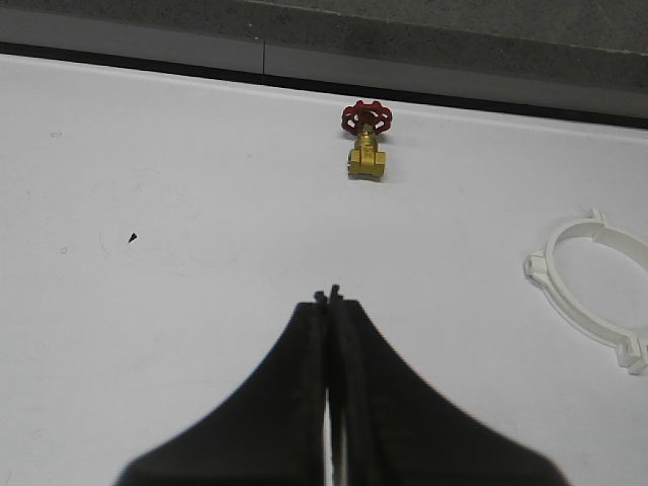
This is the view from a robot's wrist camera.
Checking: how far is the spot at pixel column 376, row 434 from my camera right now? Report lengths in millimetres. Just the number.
68

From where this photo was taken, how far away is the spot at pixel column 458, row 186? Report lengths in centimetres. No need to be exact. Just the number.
50

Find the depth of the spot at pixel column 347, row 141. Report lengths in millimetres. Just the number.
524

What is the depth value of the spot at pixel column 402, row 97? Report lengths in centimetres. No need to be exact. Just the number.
58

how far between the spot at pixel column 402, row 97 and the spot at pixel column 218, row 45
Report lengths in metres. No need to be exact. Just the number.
0.22

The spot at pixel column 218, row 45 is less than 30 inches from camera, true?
Yes

